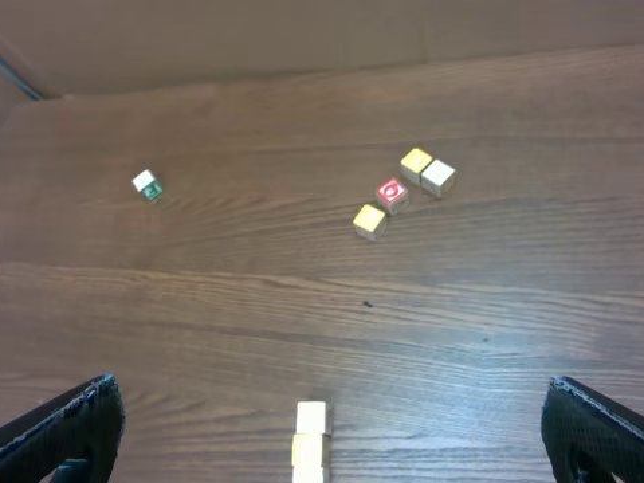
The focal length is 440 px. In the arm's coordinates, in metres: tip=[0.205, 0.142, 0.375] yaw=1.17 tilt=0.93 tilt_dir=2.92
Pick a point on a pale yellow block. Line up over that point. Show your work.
Pale yellow block: at (311, 444)
Where the gripper would land: (425, 452)
Gap right in the picture ~ -0.108 m
Gap up in the picture ~ 0.007 m
Picture right, in the arm's axes = (cos(yaw), sin(yaw)) = (cos(1.17), sin(1.17)) = (0.390, 0.921)
Picture up, in the arm's axes = (-sin(yaw), cos(yaw)) = (-0.921, 0.390)
Move = gap right * picture right + gap up * picture up = -0.108 * (0.390, 0.921) + 0.007 * (-0.921, 0.390) = (-0.049, -0.097) m
Goal = tip + move = (0.205, 0.142) + (-0.049, -0.097) = (0.156, 0.045) m
Length of the move = sqrt((-0.049)**2 + (-0.097)**2) = 0.109 m
Lined up before moving (within 0.02 m)? 0.109 >= 0.02, so no
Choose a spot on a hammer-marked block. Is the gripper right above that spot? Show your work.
Hammer-marked block: at (370, 220)
Where the gripper would land: (425, 452)
Gap right in the picture ~ -0.042 m
Gap up in the picture ~ 0.257 m
Picture right, in the arm's axes = (cos(yaw), sin(yaw)) = (cos(1.17), sin(1.17)) = (0.390, 0.921)
Picture up, in the arm's axes = (-sin(yaw), cos(yaw)) = (-0.921, 0.390)
Move = gap right * picture right + gap up * picture up = -0.042 * (0.390, 0.921) + 0.257 * (-0.921, 0.390) = (-0.253, 0.062) m
Goal = tip + move = (0.205, 0.142) + (-0.253, 0.062) = (-0.048, 0.204) m
Length of the move = sqrt((-0.253)**2 + 0.062**2) = 0.260 m
Lined up (within 0.02 m)? 0.260 >= 0.02, so no
